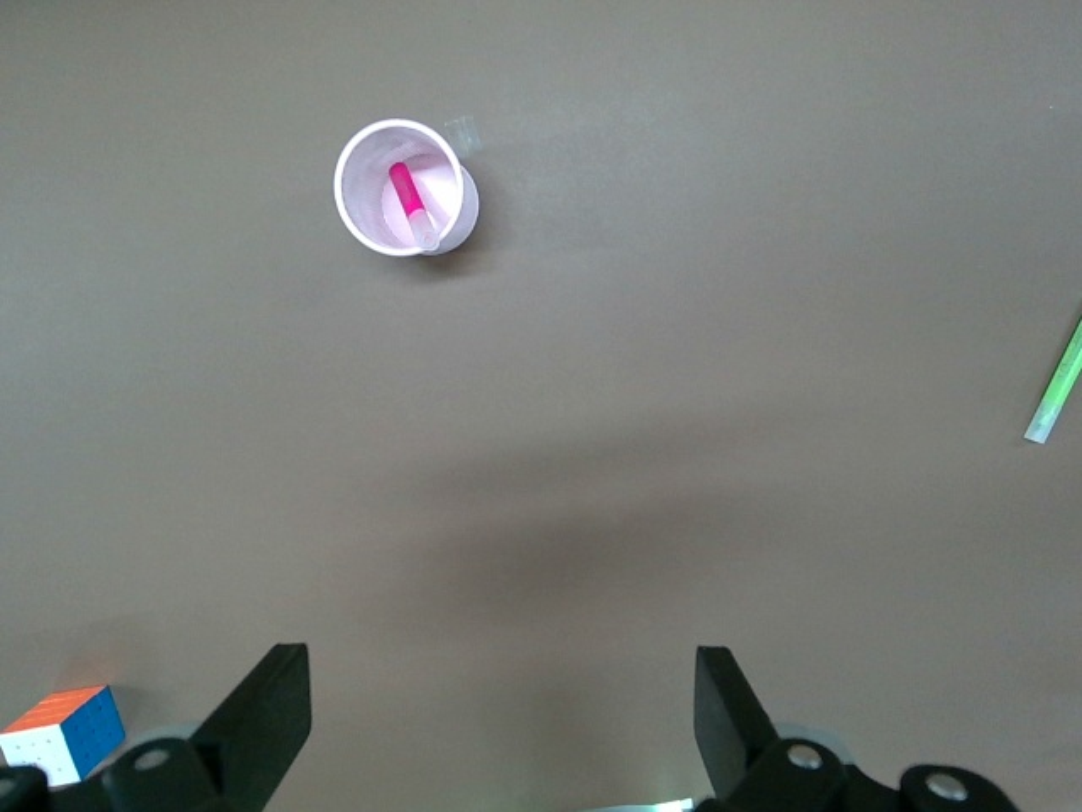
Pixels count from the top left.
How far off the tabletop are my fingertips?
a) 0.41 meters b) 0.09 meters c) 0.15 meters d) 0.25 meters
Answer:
a
